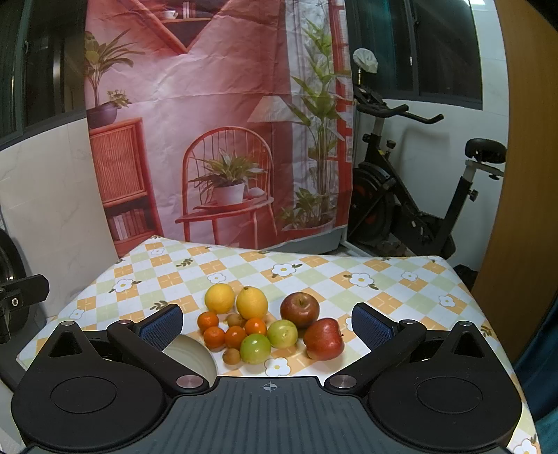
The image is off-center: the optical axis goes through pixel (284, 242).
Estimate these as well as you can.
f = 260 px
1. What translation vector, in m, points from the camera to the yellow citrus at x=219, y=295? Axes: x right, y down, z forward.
(-0.084, 0.088, 0.448)
